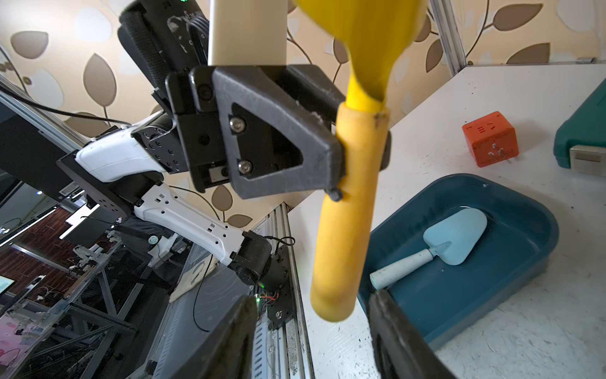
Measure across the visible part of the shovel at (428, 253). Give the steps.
Real size ≈ 18.9 cm
Opposite edges: (372, 284), (486, 223)
Apparent size = √((486 − 372)² + (284 − 223)²) = 129 px
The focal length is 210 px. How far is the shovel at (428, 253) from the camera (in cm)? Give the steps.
Distance from the camera = focal length × real size / apparent size = 210 × 18.9 / 129 = 30.8 cm
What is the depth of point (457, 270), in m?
0.305
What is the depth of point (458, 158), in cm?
42.9
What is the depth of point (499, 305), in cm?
25.8
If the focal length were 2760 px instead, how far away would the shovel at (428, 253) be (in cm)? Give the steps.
Distance from the camera = focal length × real size / apparent size = 2760 × 18.9 / 129 = 404.4 cm
